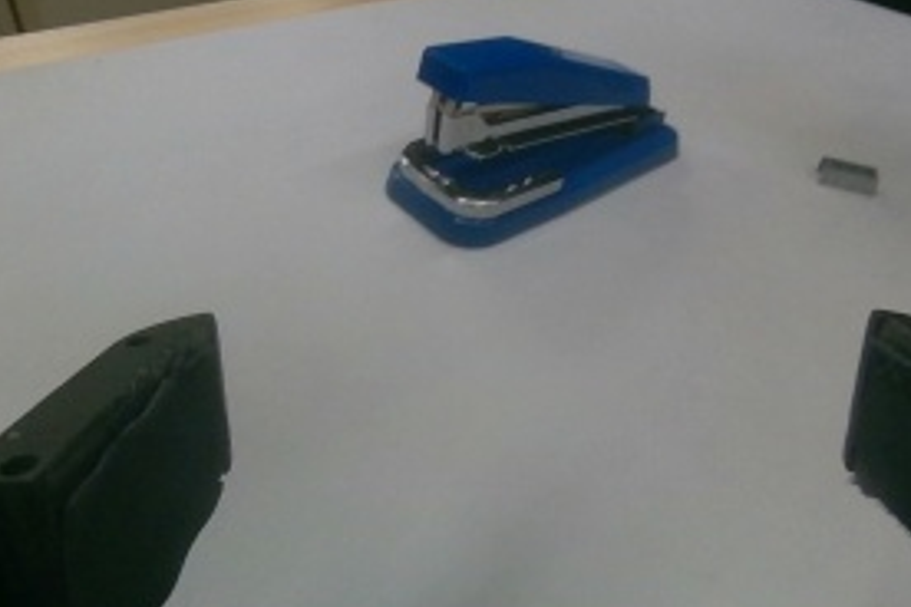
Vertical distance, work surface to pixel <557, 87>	44 mm
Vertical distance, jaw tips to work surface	78 mm
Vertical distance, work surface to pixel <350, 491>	0 mm
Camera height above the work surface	157 mm
